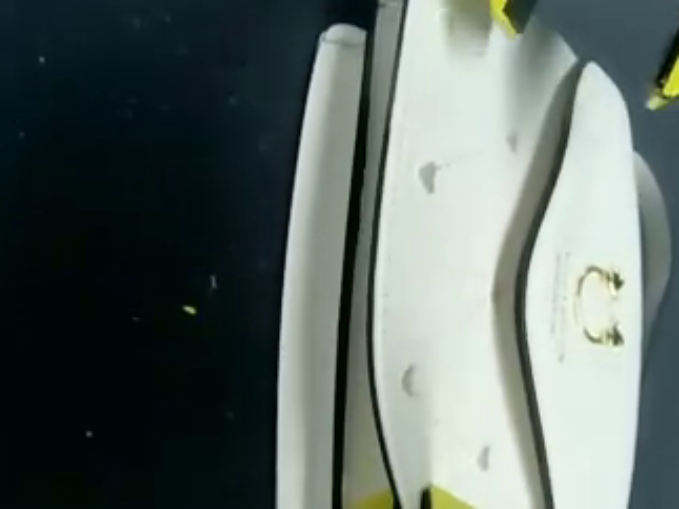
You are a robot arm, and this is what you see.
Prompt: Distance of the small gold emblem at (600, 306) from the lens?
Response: 13.3 centimetres.

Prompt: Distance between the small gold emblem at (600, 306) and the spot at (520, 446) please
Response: 5.9 centimetres.

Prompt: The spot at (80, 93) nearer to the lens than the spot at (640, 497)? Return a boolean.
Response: True

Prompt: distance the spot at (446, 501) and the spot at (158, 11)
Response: 16.6 centimetres.

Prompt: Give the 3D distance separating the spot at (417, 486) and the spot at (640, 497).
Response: 23.1 centimetres.

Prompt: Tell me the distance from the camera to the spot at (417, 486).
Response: 9.0 centimetres.

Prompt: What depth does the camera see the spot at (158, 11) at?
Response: 12.6 centimetres.

